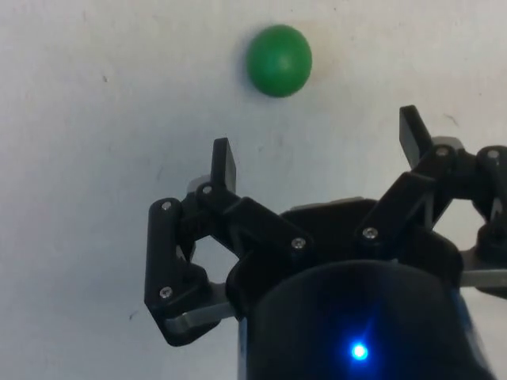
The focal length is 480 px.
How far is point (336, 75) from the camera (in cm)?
34.3
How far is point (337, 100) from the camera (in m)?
0.355
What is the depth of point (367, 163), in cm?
39.0
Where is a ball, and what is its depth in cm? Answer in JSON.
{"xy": [279, 55], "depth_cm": 29.4}
